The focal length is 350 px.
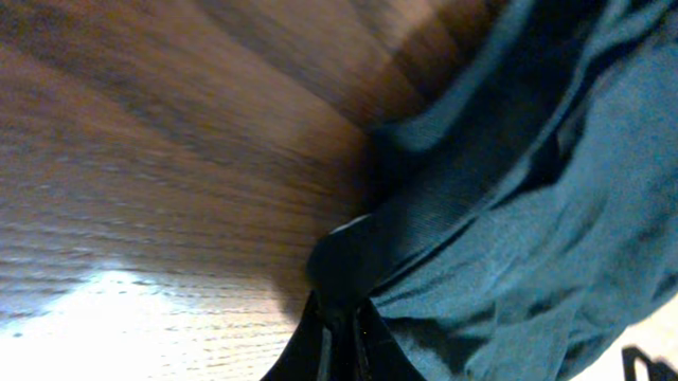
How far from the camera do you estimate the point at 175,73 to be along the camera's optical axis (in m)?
0.052

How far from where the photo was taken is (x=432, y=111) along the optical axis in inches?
3.33

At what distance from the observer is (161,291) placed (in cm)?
7.2

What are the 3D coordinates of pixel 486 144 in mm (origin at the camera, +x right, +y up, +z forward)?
(40, 13, 95)

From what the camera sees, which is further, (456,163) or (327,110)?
(456,163)

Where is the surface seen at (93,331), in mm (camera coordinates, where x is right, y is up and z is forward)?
(-50, -28, 68)

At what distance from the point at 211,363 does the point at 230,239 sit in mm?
43

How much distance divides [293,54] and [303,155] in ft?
0.069

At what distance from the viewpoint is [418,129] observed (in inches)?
3.32

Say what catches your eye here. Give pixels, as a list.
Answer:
- dark fabric (509, 201)

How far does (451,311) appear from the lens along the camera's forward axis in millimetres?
127

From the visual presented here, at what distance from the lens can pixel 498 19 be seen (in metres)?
0.081

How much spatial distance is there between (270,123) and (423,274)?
6.3cm

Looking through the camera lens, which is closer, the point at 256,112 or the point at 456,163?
the point at 256,112

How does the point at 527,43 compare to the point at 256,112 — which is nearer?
the point at 256,112

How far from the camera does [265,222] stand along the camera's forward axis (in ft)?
0.255

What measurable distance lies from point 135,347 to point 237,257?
1.17 inches

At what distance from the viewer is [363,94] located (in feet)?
0.240
